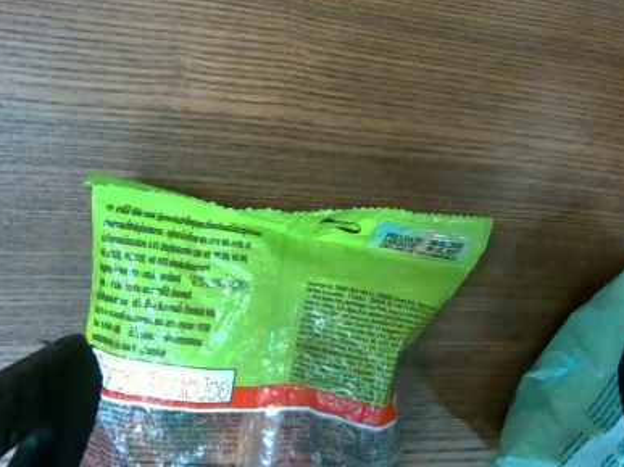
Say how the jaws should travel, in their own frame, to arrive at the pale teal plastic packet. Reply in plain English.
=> Relative to the gripper's fingertips, the pale teal plastic packet is positioned 83 mm right, 113 mm down and 76 mm forward.
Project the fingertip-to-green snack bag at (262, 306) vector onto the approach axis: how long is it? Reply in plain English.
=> Looking down the gripper's axis, the fingertips are behind the green snack bag by 71 mm.
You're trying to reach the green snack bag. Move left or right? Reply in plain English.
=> To bring the tool in line with the green snack bag, nudge it left.
